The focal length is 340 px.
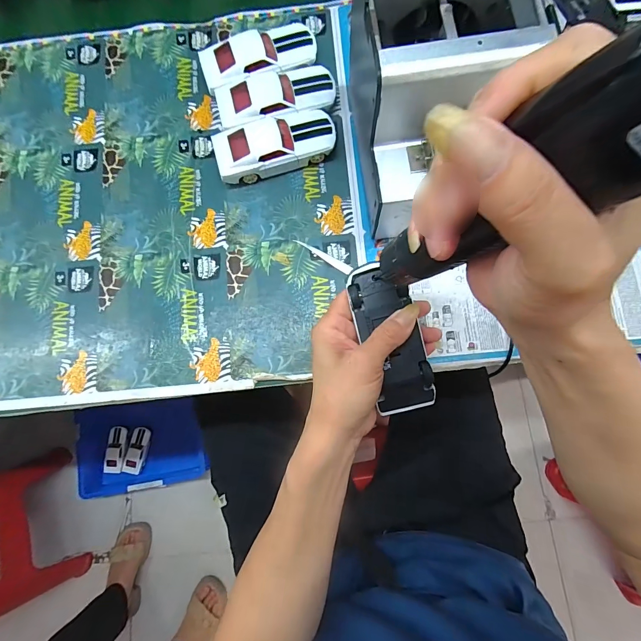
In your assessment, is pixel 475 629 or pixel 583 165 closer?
pixel 583 165

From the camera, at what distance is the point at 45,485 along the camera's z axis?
3.338 feet

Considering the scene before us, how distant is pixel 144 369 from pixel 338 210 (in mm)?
265

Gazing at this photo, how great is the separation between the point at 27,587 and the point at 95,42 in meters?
1.198

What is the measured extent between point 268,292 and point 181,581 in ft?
3.760

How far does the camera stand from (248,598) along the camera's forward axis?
11.78 inches

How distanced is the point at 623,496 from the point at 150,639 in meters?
1.292

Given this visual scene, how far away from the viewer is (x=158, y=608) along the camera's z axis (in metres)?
1.008

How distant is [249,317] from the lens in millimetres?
358

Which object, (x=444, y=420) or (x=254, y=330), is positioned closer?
(x=254, y=330)

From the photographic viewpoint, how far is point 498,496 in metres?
0.459

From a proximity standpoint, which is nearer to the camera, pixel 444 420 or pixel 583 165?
pixel 583 165

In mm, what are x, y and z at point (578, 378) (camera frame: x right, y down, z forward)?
(136, 30, 180)

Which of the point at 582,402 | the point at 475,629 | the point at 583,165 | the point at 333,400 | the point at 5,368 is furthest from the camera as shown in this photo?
the point at 5,368

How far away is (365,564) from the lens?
39.2 cm

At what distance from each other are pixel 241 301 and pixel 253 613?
0.925ft

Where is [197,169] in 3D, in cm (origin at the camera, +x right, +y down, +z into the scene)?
(-14.0, -17.3, 39.0)

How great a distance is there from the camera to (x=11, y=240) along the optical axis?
0.385 meters

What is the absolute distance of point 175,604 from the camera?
102.8 cm

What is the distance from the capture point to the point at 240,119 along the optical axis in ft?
1.195

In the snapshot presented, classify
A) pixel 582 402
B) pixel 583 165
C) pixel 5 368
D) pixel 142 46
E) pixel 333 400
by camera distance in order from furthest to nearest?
pixel 142 46 > pixel 5 368 > pixel 333 400 > pixel 582 402 > pixel 583 165

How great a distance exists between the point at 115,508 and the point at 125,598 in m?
0.354

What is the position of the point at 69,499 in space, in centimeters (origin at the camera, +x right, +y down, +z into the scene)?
(-80.2, 57.0, 108.9)
